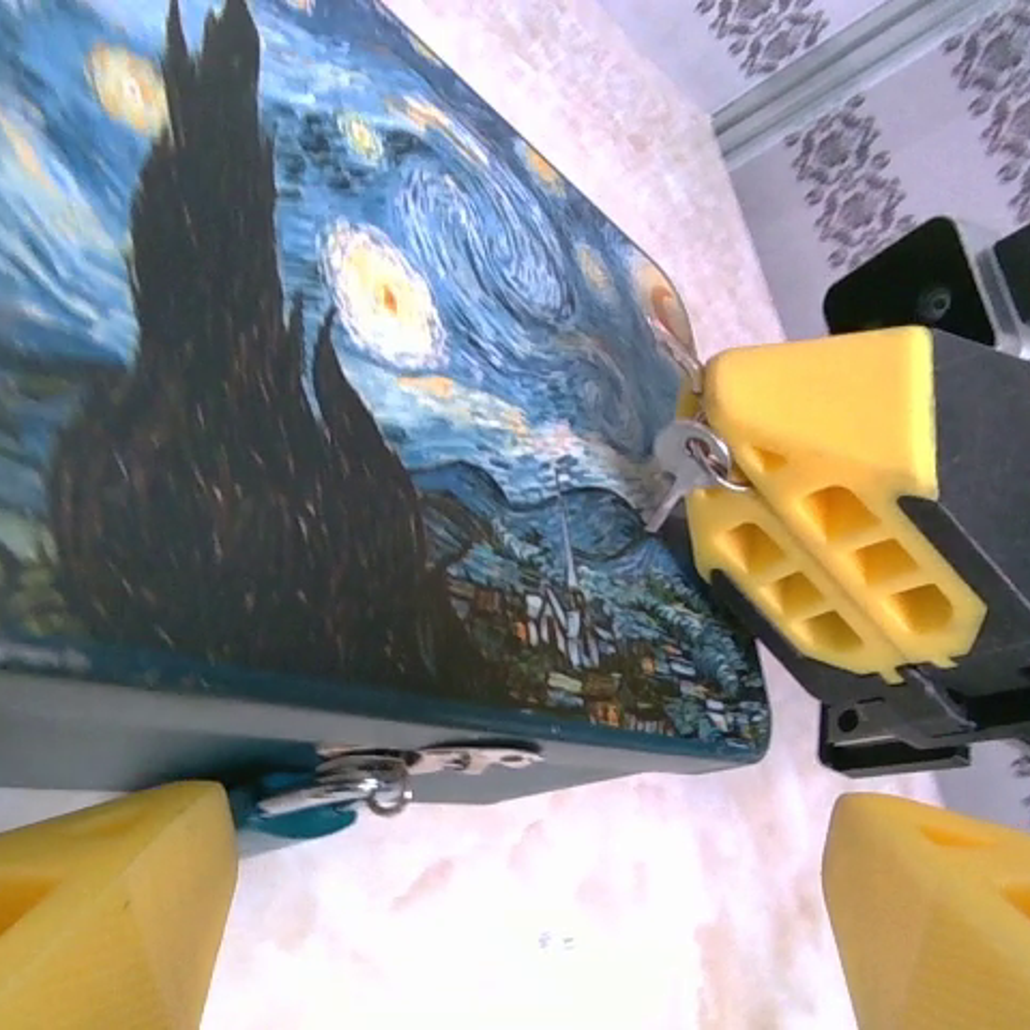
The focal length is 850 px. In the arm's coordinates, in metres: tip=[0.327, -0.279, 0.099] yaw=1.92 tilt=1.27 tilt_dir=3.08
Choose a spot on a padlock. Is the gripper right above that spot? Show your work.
Padlock: at (307, 792)
Where the gripper would land: (461, 844)
Offset right in the image: about 0.000 m
Offset up in the image: about 0.011 m
Image right, in the arm's axes = (cos(yaw), sin(yaw)) = (cos(1.92), sin(1.92)) = (-0.342, 0.940)
Image up, in the arm's axes = (-sin(yaw), cos(yaw)) = (-0.940, -0.342)
Move = offset right * image right + offset up * image up = 0.000 * (-0.342, 0.940) + 0.011 * (-0.940, -0.342) = (-0.010, -0.004) m
New position = tip + move = (0.327, -0.279) + (-0.010, -0.004) = (0.317, -0.283) m
Distance to move = sqrt((-0.010)^2 + (-0.004)^2) = 0.011 m
Lined up (within 0.02 m)? 0.011 < 0.02, so yes
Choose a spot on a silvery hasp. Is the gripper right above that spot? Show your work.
Silvery hasp: at (443, 762)
Where the gripper would land: (461, 844)
Offset right in the image: about 0.012 m (measured parallel to the ground, though from here the point appears left of the landing spot)
Offset up in the image: about 0.016 m
Image right, in the arm's axes = (cos(yaw), sin(yaw)) = (cos(1.92), sin(1.92)) = (-0.342, 0.940)
Image up, in the arm's axes = (-sin(yaw), cos(yaw)) = (-0.940, -0.342)
Move = offset right * image right + offset up * image up = 0.012 * (-0.342, 0.940) + 0.016 * (-0.940, -0.342) = (-0.019, 0.006) m
New position = tip + move = (0.327, -0.279) + (-0.019, 0.006) = (0.308, -0.273) m
Distance to move = sqrt((-0.019)^2 + 0.006^2) = 0.01992 m
Lined up (within 0.02 m)? 0.01992 < 0.02, so yes
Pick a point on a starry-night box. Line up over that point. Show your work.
Starry-night box: at (284, 389)
Where the gripper would land: (461, 844)
Offset right in the image: about -0.036 m
Offset up in the image: about 0.044 m
Image right, in the arm's axes = (cos(yaw), sin(yaw)) = (cos(1.92), sin(1.92)) = (-0.342, 0.940)
Image up, in the arm's axes = (-sin(yaw), cos(yaw)) = (-0.940, -0.342)
Move = offset right * image right + offset up * image up = -0.036 * (-0.342, 0.940) + 0.044 * (-0.940, -0.342) = (-0.029, -0.049) m
New position = tip + move = (0.327, -0.279) + (-0.029, -0.049) = (0.298, -0.328) m
Distance to move = sqrt((-0.029)^2 + (-0.049)^2) = 0.057 m
Lined up before moving (within 0.02 m)? 0.057 >= 0.02, so no
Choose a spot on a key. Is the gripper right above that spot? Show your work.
Key: at (687, 455)
Where the gripper would land: (461, 844)
Offset right in the image: about 0.028 m
Offset up in the image: about 0.066 m
Image right, in the arm's axes = (cos(yaw), sin(yaw)) = (cos(1.92), sin(1.92)) = (-0.342, 0.940)
Image up, in the arm's axes = (-sin(yaw), cos(yaw)) = (-0.940, -0.342)
Move = offset right * image right + offset up * image up = 0.028 * (-0.342, 0.940) + 0.066 * (-0.940, -0.342) = (-0.072, 0.004) m
New position = tip + move = (0.327, -0.279) + (-0.072, 0.004) = (0.255, -0.275) m
Distance to move = sqrt((-0.072)^2 + 0.004^2) = 0.072 m
Lined up (within 0.02 m)? 0.072 >= 0.02, so no
